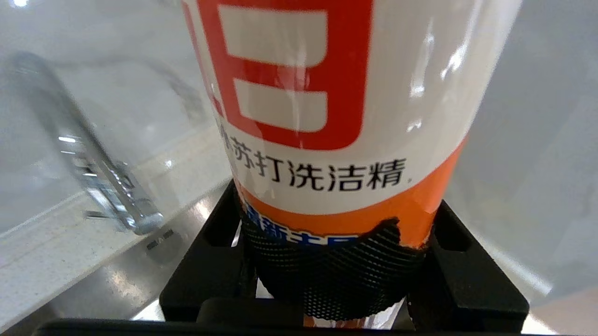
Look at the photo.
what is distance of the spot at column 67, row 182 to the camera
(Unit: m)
Roughly 0.473 m from the viewpoint.
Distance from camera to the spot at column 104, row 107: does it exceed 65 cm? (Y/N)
N
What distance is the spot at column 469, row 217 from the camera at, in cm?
It's 51.1 cm away.
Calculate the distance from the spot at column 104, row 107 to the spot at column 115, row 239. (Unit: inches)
About 9.0 in, straight-line.
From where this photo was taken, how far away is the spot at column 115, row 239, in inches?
Maybe 20.5 in.
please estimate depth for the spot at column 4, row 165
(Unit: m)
Estimated at 0.401 m.
